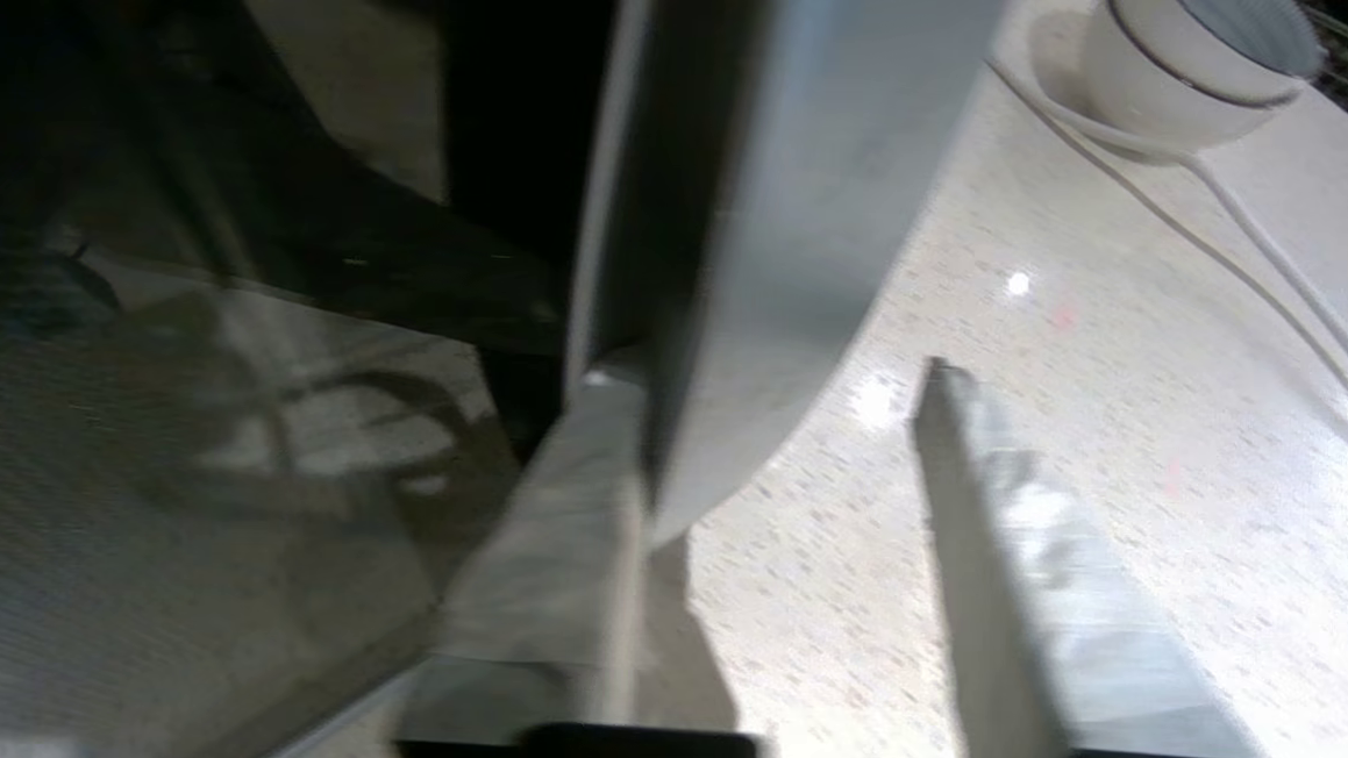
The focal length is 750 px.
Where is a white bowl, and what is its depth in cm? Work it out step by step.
Position in the image: (1150, 102)
Endpoints: (1085, 46), (1239, 135)
Apparent size = sqrt((1239 - 1085)**2 + (135 - 46)**2) = 178 px
Actual size ~ 8.8 cm
Distance from the camera = focal length * actual size / apparent size = 750 * 8.8 / 178 = 37.1 cm
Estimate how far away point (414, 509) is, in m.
0.24
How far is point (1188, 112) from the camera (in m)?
0.36
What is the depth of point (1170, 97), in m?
0.36
